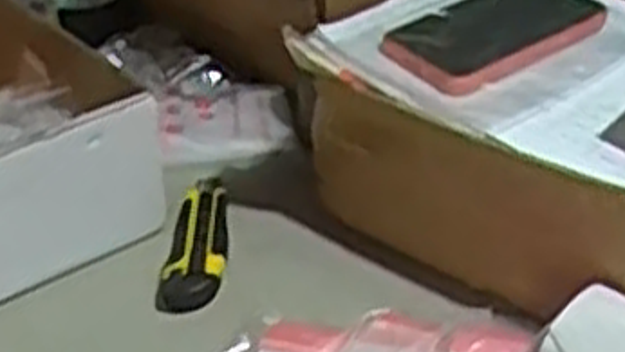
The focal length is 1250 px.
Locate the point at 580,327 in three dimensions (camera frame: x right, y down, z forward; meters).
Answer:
(0.147, 0.083, 0.688)

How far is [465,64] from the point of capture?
785 millimetres

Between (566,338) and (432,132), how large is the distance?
145mm

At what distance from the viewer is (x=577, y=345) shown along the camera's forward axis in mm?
687

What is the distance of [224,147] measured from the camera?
0.895 metres

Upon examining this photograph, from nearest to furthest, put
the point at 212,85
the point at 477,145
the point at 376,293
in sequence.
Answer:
the point at 477,145, the point at 376,293, the point at 212,85

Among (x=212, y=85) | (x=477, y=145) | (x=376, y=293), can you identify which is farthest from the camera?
(x=212, y=85)

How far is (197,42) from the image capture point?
101.6cm

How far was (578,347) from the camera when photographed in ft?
2.252

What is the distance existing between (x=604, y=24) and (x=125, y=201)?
1.108 ft

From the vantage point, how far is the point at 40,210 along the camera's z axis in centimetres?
75.3

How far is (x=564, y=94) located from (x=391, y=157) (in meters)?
0.116

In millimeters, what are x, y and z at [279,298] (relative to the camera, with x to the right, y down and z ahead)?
(-21, 77, 783)

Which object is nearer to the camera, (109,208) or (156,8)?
(109,208)

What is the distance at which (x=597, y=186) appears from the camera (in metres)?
0.686

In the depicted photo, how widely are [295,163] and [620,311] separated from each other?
298mm

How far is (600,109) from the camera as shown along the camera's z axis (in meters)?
0.780

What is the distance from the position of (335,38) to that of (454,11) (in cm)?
8.5

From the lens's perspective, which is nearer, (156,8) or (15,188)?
(15,188)

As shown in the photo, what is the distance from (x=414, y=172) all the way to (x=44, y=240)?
232mm

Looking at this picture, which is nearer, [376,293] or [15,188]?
[15,188]

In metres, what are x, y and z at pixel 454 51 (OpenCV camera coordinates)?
(0.089, -0.078, 0.789)

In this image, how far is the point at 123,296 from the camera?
0.765 metres
